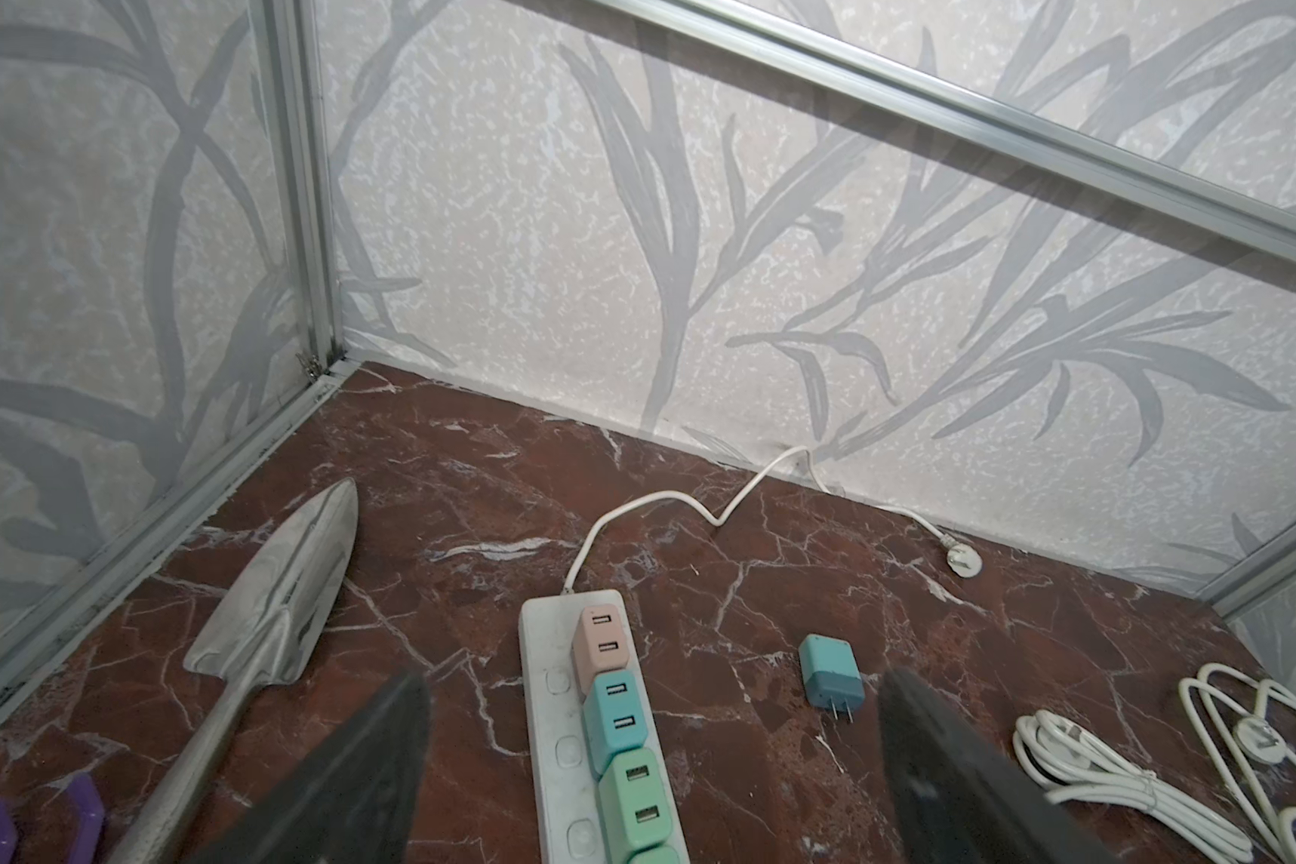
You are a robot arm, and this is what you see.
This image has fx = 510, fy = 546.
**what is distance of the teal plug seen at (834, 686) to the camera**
approximately 40.5 centimeters

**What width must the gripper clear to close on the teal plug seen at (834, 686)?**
approximately 4.6 centimeters

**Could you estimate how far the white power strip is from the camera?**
approximately 29.1 centimeters

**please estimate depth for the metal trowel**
approximately 32.4 centimeters

